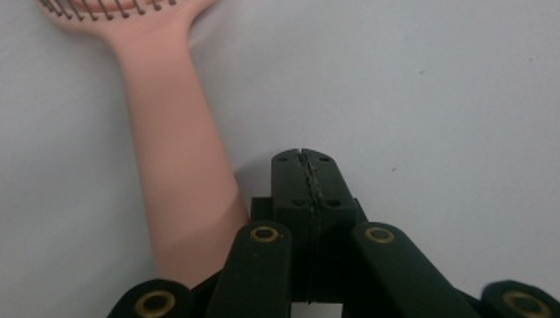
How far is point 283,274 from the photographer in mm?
58

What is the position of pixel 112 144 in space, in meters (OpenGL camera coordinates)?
(-0.058, 0.005, -0.118)

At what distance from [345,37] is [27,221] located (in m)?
0.130

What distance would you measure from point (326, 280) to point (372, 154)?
59 millimetres

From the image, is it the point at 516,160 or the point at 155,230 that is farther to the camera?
the point at 516,160

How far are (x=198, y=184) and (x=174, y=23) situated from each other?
2.11 inches

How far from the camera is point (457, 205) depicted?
0.122m

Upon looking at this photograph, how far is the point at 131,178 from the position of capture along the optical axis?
11.5 centimetres

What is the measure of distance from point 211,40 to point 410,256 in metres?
0.104

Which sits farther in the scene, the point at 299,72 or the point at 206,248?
the point at 299,72

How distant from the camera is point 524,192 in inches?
4.94

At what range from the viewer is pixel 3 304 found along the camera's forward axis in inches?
4.07

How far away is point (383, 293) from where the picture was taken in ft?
0.181

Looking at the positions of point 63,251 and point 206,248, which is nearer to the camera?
point 206,248

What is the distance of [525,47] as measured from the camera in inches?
5.51

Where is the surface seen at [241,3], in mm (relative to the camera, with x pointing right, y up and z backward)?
(-15, 61, -135)

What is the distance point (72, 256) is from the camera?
10.8 cm
